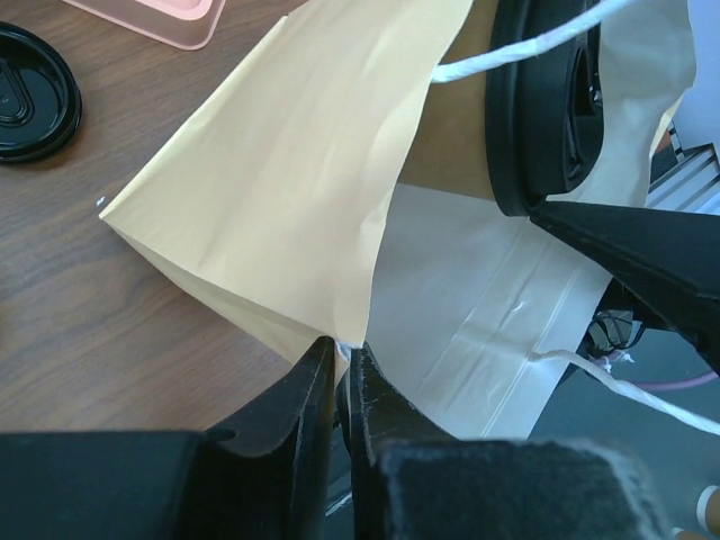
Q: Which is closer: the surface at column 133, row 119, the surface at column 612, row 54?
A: It looks like the surface at column 612, row 54 is nearer.
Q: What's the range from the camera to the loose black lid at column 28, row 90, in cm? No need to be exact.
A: It's about 30 centimetres away.
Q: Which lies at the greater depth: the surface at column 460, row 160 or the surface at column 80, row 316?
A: the surface at column 80, row 316
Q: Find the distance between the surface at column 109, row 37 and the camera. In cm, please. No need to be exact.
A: It's 33 centimetres away.
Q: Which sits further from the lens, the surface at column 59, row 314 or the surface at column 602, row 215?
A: The surface at column 59, row 314 is deeper.
